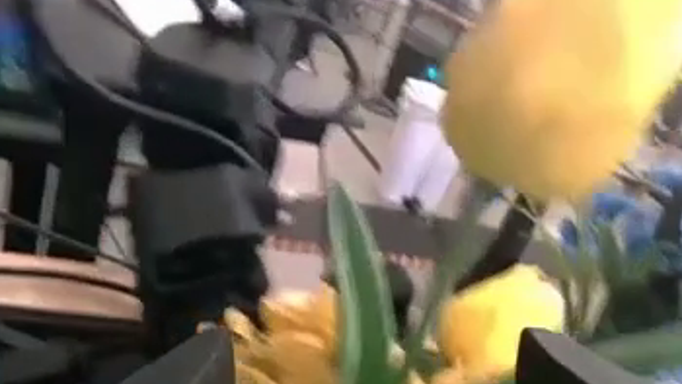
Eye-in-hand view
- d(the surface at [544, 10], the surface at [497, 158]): 23 mm.
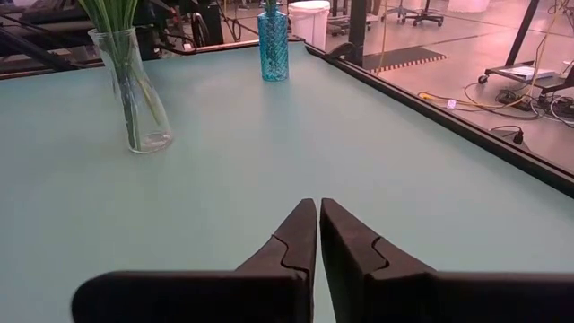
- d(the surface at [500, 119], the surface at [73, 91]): 2553 mm.
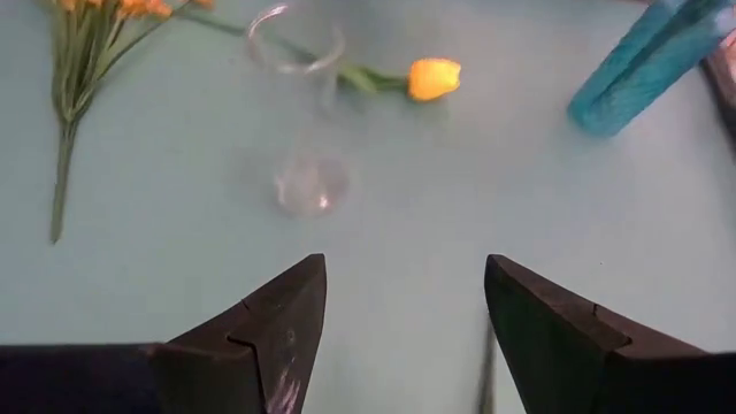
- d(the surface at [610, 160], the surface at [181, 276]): 369 mm.
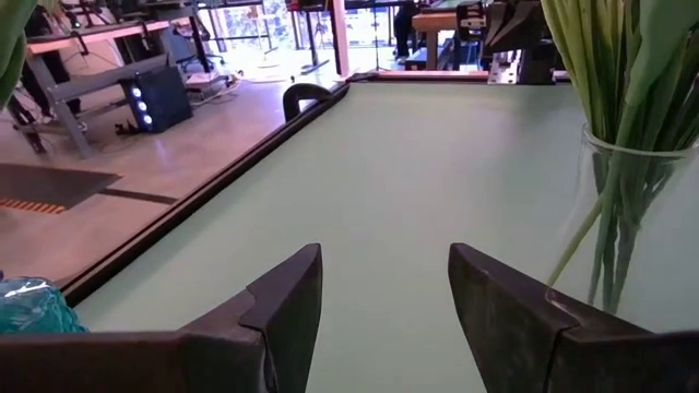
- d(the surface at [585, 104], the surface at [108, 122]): 4191 mm.
